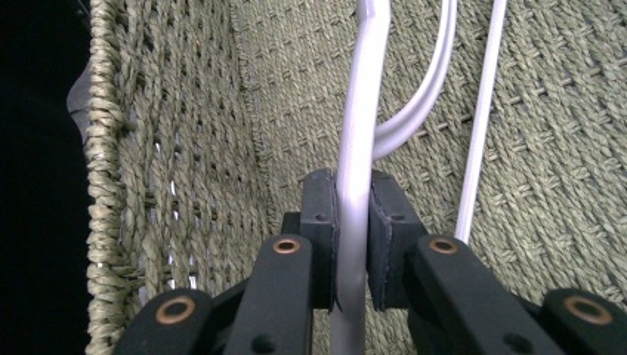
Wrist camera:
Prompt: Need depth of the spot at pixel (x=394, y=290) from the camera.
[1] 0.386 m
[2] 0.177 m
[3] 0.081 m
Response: [3]

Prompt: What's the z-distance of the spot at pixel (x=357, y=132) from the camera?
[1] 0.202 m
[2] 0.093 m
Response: [2]

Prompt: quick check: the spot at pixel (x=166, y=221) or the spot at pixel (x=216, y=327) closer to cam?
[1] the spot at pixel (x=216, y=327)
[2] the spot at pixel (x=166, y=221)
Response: [1]

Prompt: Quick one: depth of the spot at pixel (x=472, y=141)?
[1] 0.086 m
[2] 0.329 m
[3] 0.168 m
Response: [3]

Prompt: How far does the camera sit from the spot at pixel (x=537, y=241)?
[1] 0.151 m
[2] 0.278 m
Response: [1]

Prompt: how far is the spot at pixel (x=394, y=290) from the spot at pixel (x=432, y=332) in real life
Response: 0.016 m

